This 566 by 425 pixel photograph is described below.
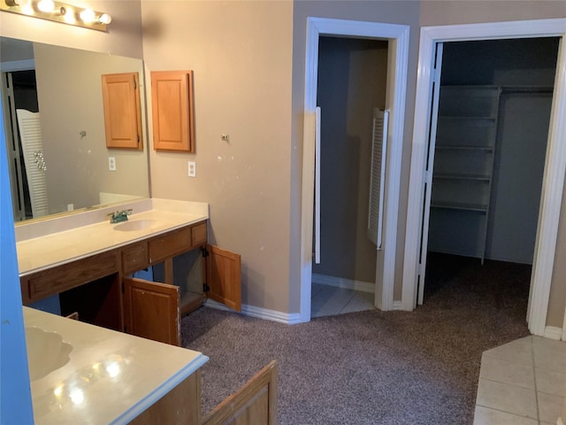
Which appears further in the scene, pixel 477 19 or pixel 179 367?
pixel 477 19

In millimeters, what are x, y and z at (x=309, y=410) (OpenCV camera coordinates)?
(135, 1021, 2285)

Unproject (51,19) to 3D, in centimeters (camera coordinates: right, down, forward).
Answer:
(-139, -117, 267)

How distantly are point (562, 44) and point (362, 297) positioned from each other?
7.68 ft

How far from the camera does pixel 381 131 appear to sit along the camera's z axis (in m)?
3.33

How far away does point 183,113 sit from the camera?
3.31 m

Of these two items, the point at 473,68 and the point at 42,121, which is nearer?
the point at 42,121

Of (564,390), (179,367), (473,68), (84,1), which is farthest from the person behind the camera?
(473,68)

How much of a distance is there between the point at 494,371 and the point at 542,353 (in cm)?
47

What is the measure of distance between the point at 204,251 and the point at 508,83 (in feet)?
11.6

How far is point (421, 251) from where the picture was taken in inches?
139

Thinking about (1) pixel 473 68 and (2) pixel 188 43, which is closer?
(2) pixel 188 43

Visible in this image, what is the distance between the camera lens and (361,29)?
3070 millimetres

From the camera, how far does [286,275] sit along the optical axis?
3.24 metres

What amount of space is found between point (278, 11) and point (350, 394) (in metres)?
2.43

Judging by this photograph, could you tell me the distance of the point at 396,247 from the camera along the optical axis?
3424 millimetres

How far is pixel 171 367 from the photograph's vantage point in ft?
3.56

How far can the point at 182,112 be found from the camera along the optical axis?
130 inches

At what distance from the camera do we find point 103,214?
313cm

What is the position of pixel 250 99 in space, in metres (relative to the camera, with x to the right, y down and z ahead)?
(-0.23, -0.80, 3.13)

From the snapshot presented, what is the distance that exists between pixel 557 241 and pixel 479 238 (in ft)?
6.37

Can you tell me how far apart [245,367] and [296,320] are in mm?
702

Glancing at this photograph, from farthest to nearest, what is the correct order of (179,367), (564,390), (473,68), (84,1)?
(473,68), (84,1), (564,390), (179,367)
